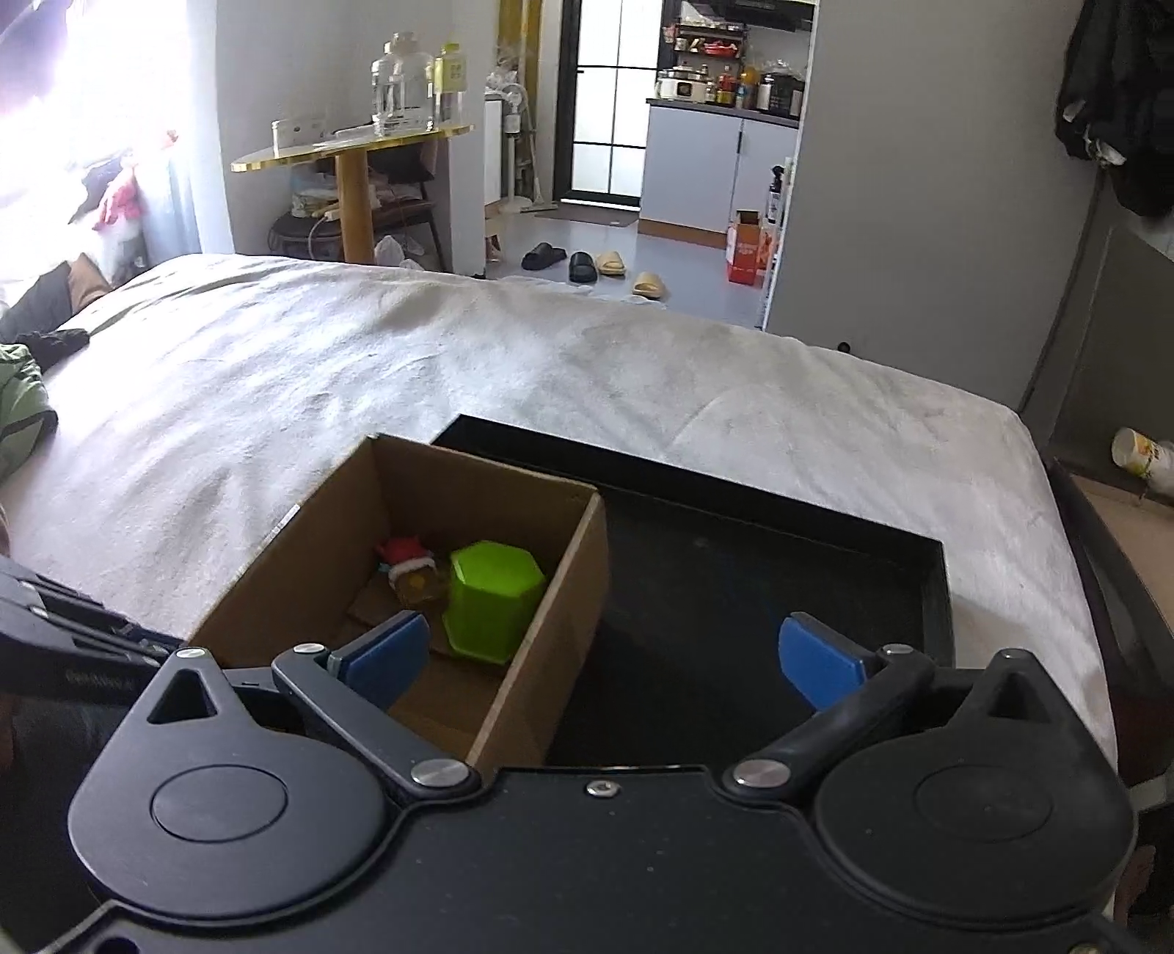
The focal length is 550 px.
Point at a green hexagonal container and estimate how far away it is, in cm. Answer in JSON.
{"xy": [499, 584], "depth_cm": 27.8}
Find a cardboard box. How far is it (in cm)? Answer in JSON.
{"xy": [743, 233], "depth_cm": 201.1}
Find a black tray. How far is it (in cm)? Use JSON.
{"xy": [715, 561], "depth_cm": 38.1}
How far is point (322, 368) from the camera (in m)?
0.59
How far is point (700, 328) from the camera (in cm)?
70.6
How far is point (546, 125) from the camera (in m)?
2.77
